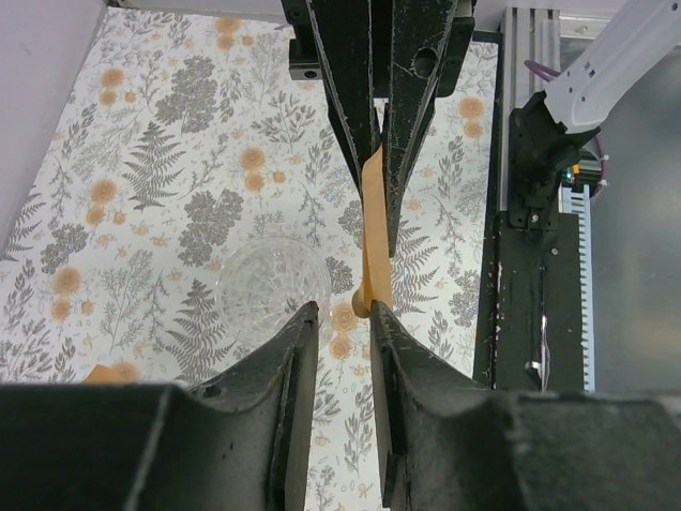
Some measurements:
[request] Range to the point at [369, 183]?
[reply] About 15.7 cm.
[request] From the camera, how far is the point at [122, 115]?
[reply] About 69.8 cm.
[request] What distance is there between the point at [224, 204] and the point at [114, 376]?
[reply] About 34.3 cm.
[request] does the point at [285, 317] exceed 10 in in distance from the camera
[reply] Yep.
